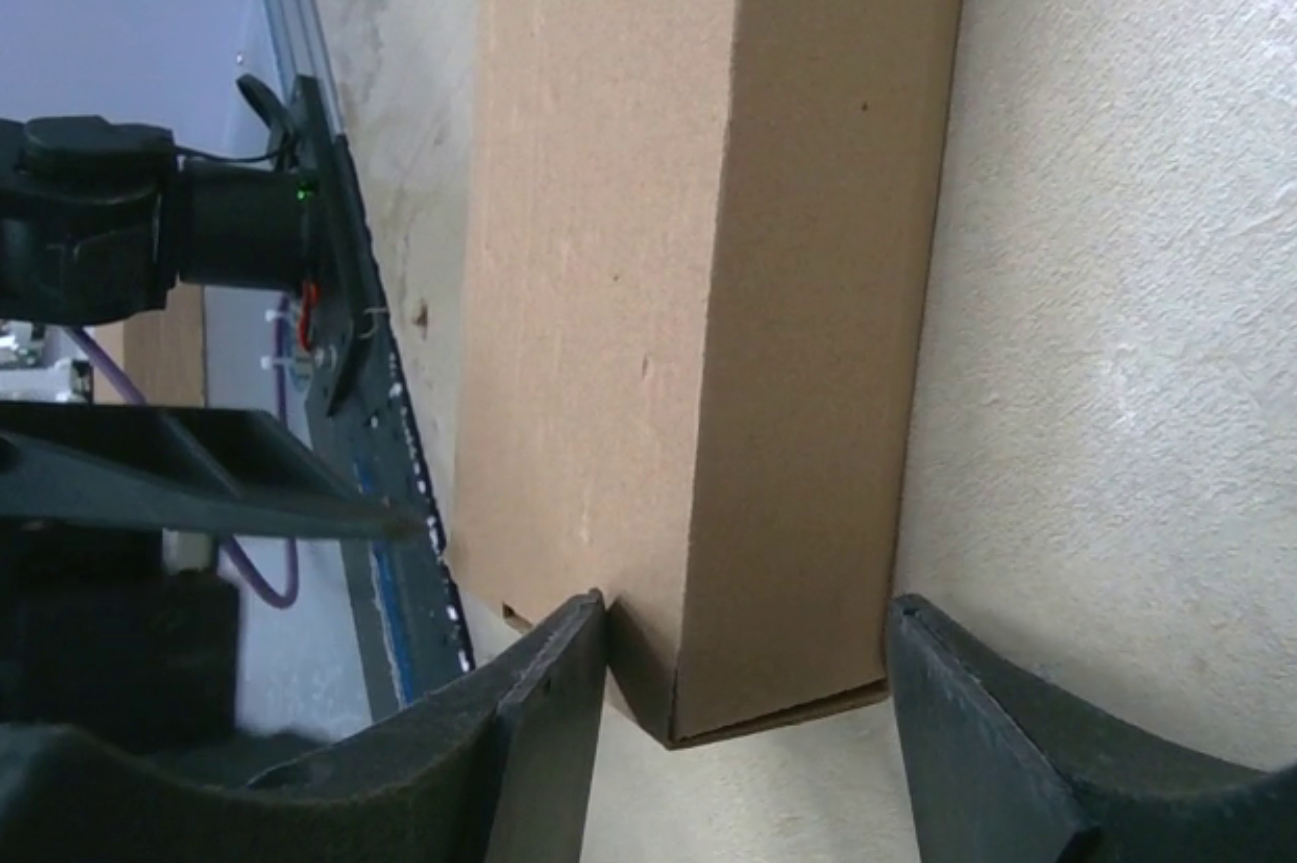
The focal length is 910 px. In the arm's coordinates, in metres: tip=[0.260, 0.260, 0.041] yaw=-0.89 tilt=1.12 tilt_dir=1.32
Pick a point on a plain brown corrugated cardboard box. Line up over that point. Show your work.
Plain brown corrugated cardboard box: at (718, 51)
Going straight down, the gripper lands at: (751, 589)
Error right in the image ≈ 0.012 m (as if seen from straight overhead; perspective puts the point's pixel left of the landing spot)
Error up in the image ≈ 0.080 m
Image right, in the arm's axes = (cos(yaw), sin(yaw)) = (cos(-0.89), sin(-0.89)) = (0.629, -0.777)
Image up, in the arm's axes = (-sin(yaw), cos(yaw)) = (0.777, 0.629)
Move = error right · image right + error up · image up = 0.012 · (0.629, -0.777) + 0.080 · (0.777, 0.629) = (0.070, 0.041) m
Goal = tip + move = (0.260, 0.260) + (0.070, 0.041) = (0.330, 0.301) m
Length of the move = √(0.070² + 0.041²) = 0.081 m
Lined up already (within 0.02 m)? 0.081 ≥ 0.02, so no
